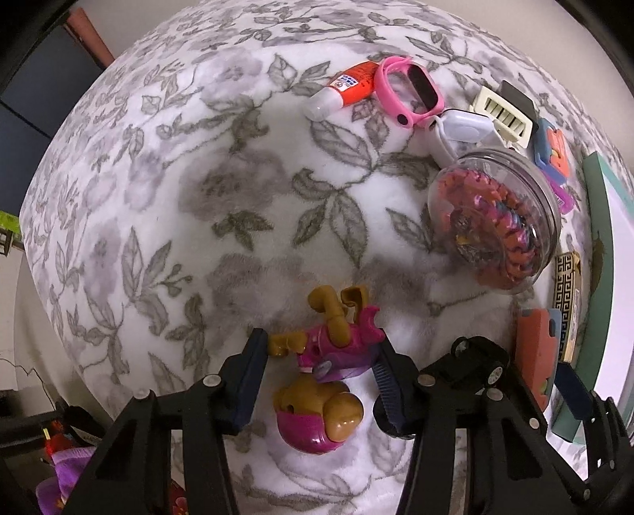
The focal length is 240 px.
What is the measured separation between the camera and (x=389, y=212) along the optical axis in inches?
5.24

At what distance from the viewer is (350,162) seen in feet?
0.457

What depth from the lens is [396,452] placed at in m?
0.112

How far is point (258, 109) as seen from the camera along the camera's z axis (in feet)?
0.497

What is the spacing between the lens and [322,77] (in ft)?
0.502

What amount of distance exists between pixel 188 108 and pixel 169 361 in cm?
20.7

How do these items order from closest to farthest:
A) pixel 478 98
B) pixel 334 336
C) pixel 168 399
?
pixel 168 399 → pixel 334 336 → pixel 478 98

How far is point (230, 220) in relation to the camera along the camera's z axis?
139 mm

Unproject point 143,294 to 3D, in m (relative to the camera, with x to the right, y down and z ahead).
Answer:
(-0.120, 0.015, 0.138)

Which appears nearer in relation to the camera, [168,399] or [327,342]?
[168,399]

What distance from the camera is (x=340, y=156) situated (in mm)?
140

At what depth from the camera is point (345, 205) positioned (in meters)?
0.135

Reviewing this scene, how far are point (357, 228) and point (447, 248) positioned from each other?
5.5cm

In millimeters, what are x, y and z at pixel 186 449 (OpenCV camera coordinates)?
(-34, 46, 44)

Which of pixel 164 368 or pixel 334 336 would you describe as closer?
pixel 334 336

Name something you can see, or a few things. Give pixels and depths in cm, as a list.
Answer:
- pink-and-tan toy dog (331, 357): 8.8 cm
- floral blanket (222, 190): 14.3 cm

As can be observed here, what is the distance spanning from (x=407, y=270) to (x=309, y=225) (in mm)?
60

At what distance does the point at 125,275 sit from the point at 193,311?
0.234 feet
